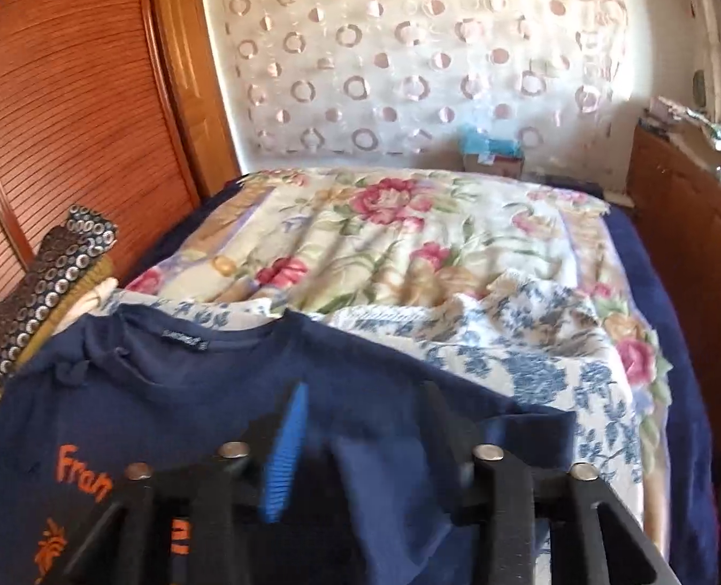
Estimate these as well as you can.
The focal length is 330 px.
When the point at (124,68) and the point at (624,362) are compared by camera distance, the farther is the point at (124,68).
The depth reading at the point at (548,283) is 59.9 centimetres.
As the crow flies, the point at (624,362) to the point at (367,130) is 172.4 centimetres.
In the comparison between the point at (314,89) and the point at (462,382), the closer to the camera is the point at (462,382).
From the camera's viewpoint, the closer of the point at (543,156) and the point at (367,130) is the point at (543,156).
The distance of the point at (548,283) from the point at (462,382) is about 51.8 centimetres.
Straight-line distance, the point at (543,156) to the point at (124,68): 193.4 centimetres.
